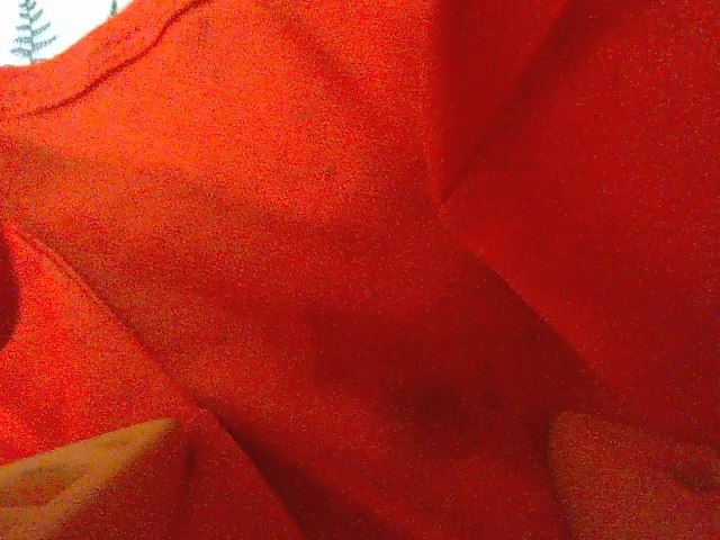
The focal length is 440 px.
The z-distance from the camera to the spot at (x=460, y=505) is 9.3 centimetres.
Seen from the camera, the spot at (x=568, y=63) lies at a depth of 10.2 centimetres.
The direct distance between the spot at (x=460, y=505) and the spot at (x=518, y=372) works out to 3.1 centimetres.
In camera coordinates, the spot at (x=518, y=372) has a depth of 9.8 centimetres.
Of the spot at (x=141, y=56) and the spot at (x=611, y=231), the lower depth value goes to the spot at (x=611, y=231).
